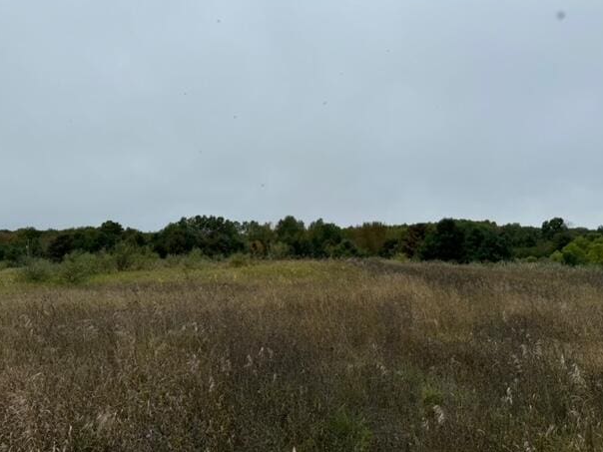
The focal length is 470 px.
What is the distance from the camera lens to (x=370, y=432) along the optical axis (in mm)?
3036

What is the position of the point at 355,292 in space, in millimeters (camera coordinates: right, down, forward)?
(1064, 1312, 9145)

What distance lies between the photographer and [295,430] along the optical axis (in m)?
2.99

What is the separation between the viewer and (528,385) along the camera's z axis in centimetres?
375

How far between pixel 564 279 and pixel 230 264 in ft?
48.7

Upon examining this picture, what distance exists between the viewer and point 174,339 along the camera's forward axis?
4.94m

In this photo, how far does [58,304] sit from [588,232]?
6410 cm

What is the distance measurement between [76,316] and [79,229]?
56.7 meters

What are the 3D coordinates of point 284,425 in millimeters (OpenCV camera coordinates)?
(-116, 1321, 3078)

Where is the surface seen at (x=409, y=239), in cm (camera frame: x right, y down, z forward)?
(1429, 187, 6183)

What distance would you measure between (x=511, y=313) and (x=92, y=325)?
5.84 metres

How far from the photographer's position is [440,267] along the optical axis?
1877cm

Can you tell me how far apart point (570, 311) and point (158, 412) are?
6.41 m

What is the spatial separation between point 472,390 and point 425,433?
3.45ft

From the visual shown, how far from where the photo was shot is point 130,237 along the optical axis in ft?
165

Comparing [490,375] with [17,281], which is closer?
[490,375]

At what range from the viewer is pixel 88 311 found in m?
6.96

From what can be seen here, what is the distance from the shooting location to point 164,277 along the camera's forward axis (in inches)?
707

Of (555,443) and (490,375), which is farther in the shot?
(490,375)

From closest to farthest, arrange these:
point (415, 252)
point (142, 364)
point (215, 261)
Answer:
point (142, 364) → point (215, 261) → point (415, 252)

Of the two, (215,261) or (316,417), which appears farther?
(215,261)

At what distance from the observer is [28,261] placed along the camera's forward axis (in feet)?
73.0

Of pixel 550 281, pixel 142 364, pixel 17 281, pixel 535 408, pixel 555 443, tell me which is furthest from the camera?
pixel 17 281
